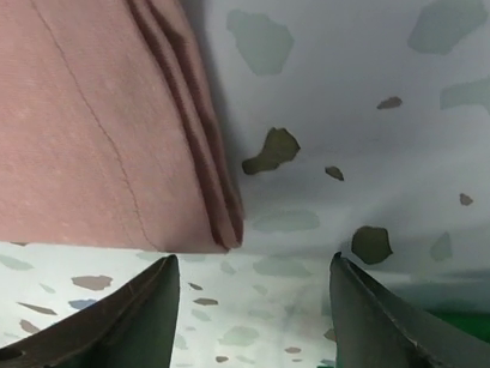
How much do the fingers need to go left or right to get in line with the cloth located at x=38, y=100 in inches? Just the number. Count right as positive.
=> -2.0
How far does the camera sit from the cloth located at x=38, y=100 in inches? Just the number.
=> 4.5
